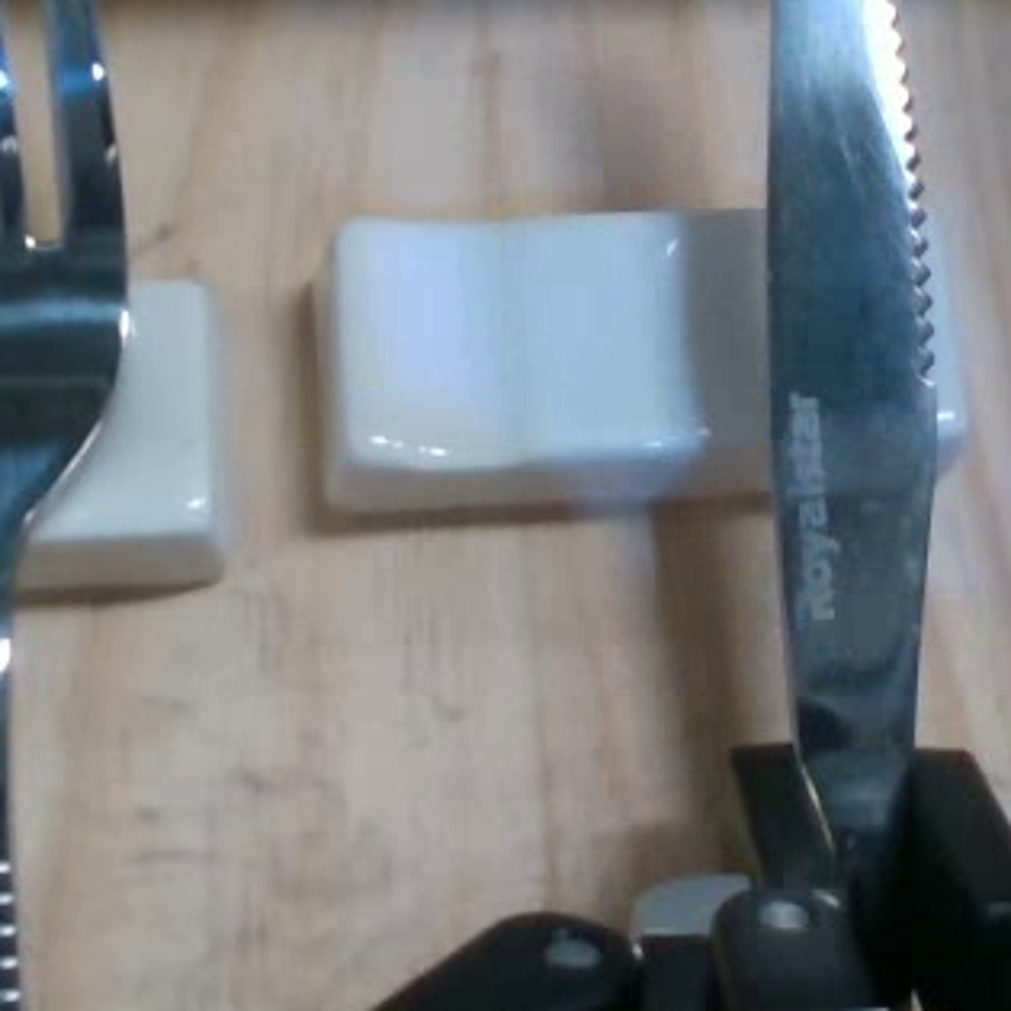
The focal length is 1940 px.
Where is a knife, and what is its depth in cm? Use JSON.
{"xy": [845, 271], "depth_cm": 18.3}
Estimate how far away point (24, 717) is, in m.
0.216
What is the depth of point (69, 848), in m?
0.214
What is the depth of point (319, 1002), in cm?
21.2
